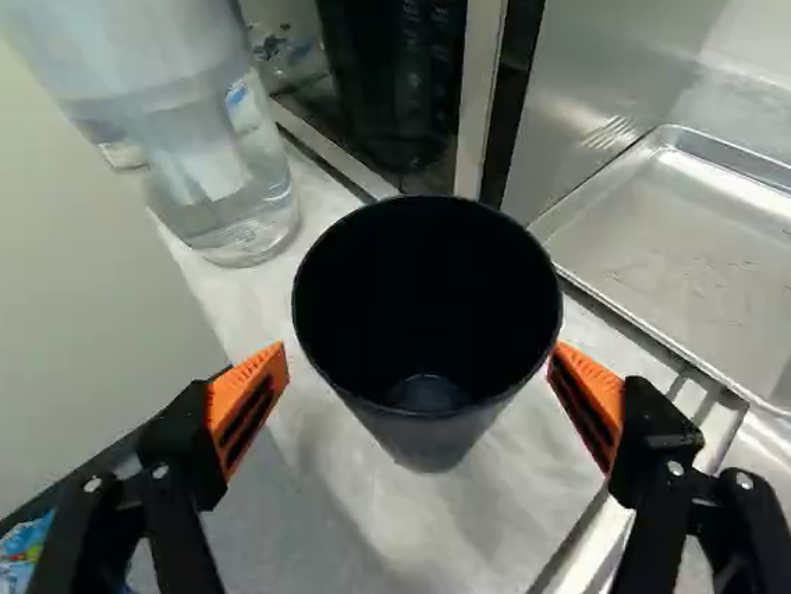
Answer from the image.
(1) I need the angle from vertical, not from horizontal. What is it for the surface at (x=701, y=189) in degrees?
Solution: 88
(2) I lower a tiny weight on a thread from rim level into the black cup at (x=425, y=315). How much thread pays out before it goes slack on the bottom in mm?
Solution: 155
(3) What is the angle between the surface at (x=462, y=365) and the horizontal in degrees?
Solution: 84
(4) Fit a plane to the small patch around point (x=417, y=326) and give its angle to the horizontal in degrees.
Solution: 84
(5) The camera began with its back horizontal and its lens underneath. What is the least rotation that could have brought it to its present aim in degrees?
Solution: 34
